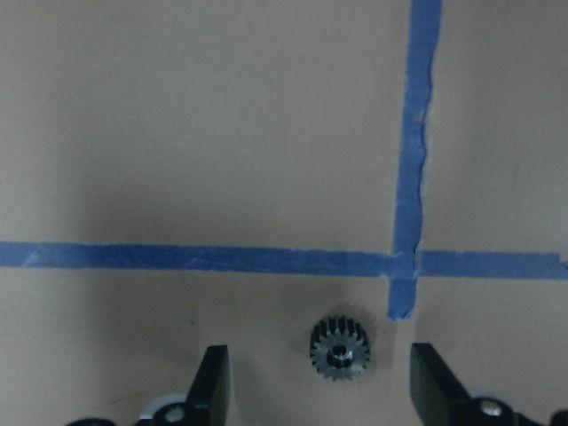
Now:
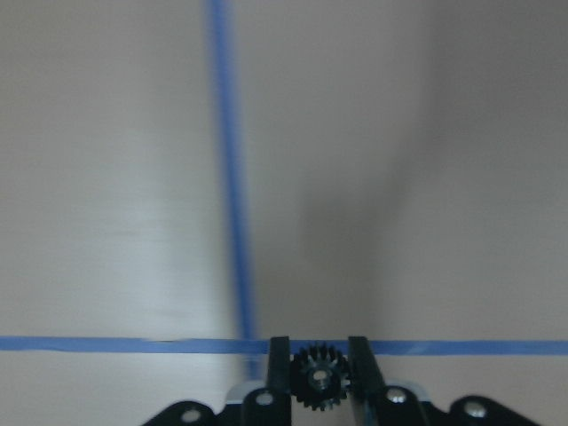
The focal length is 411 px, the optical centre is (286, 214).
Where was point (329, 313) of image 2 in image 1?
out of view
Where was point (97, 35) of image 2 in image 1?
out of view
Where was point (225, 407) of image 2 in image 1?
on the gripper
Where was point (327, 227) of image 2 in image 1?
out of view
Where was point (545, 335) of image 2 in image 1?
[247, 243]
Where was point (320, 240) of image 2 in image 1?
out of view
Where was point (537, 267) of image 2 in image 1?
[218, 121]
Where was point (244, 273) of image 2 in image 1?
out of view
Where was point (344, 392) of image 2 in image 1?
on the gripper
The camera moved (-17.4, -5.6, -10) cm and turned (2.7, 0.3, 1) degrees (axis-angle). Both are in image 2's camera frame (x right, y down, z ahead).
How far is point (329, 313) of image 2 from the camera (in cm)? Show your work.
Match in image 1: out of view, so can't triangulate
Depth ≈ 25.4 cm
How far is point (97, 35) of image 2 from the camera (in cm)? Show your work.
Match in image 1: out of view, so can't triangulate
Depth ≈ 22.9 cm
